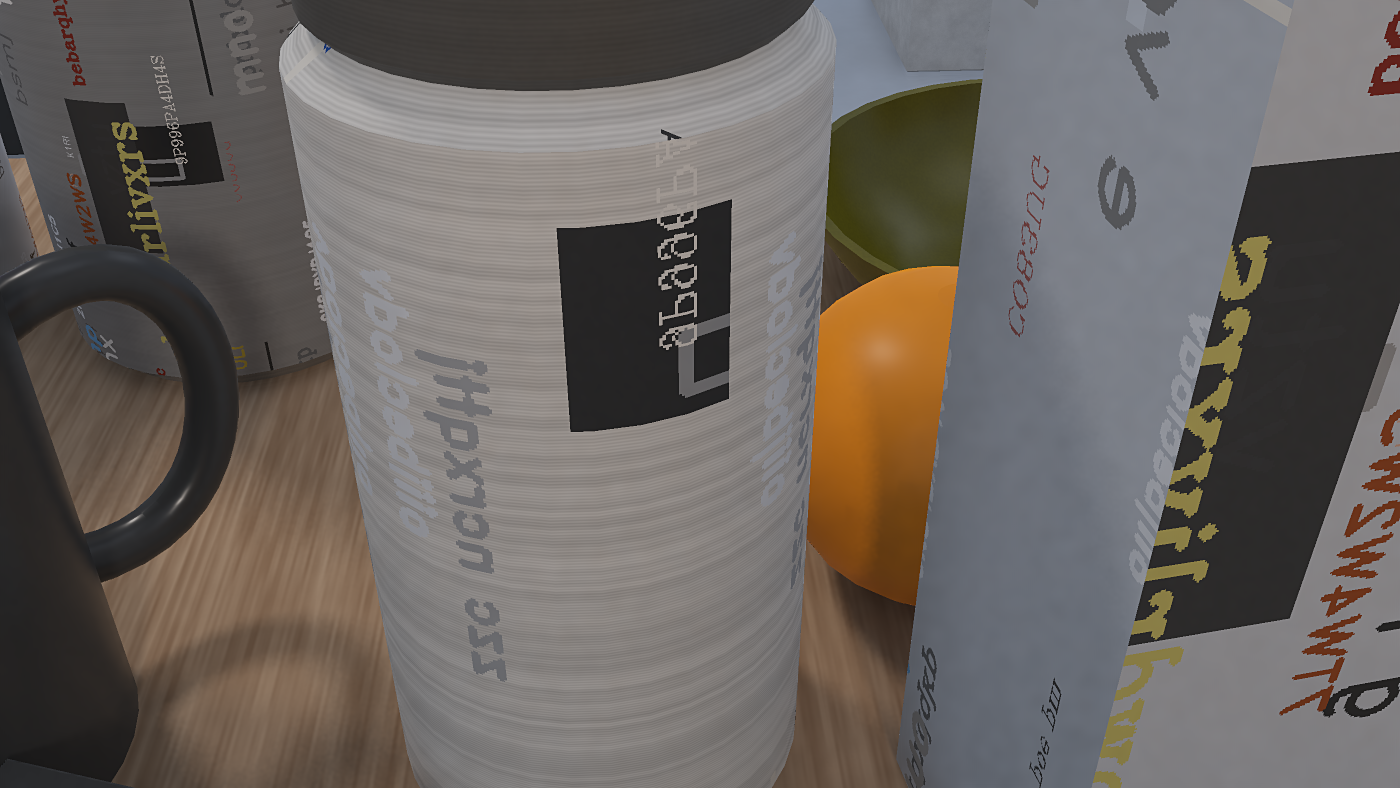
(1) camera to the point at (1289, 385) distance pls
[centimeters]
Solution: 13.2 cm.
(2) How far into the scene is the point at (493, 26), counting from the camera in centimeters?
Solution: 14.0 cm.
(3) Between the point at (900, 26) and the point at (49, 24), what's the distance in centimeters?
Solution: 288.0 cm.
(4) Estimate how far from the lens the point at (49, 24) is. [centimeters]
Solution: 28.4 cm.
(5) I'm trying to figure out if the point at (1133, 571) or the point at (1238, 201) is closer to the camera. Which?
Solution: The point at (1238, 201).
